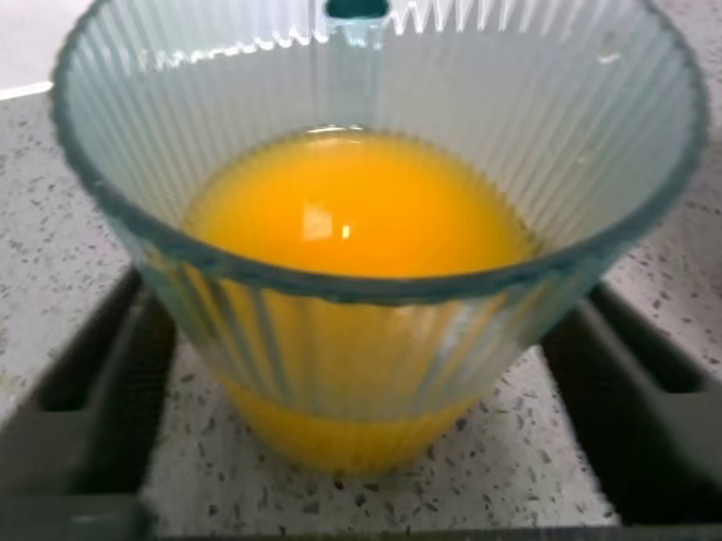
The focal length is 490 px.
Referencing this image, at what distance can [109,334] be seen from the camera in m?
0.08

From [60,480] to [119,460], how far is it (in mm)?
11

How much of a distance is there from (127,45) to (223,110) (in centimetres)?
2.7

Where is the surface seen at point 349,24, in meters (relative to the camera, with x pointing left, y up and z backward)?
(0.003, 0.054, -0.107)

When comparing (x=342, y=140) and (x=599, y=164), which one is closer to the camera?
(x=599, y=164)

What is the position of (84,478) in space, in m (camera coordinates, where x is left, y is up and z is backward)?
(0.038, -0.029, -0.063)

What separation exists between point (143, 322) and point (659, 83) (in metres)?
0.09

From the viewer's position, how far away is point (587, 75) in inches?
3.45

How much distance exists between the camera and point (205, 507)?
5.00 inches

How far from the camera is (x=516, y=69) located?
3.91 inches

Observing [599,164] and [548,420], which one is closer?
[599,164]

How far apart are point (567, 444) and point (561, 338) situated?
0.06 metres

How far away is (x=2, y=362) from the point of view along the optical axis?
146 millimetres

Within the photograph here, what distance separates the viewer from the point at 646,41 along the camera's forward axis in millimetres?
78

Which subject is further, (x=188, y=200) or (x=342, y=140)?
(x=342, y=140)

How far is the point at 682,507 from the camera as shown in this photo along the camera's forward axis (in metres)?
0.07

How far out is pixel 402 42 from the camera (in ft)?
0.36

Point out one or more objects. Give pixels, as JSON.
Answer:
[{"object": "cup", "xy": [366, 286]}]
